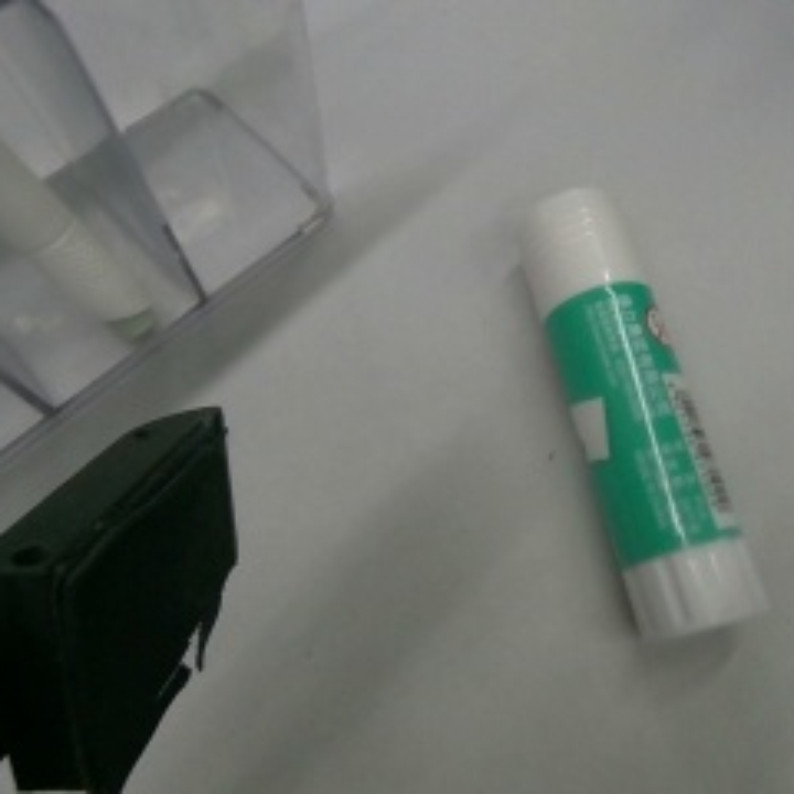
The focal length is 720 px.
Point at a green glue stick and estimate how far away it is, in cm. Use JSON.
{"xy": [673, 524], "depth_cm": 13.6}
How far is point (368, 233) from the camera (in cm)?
18.4
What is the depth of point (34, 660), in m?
0.060
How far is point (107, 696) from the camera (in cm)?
6.6
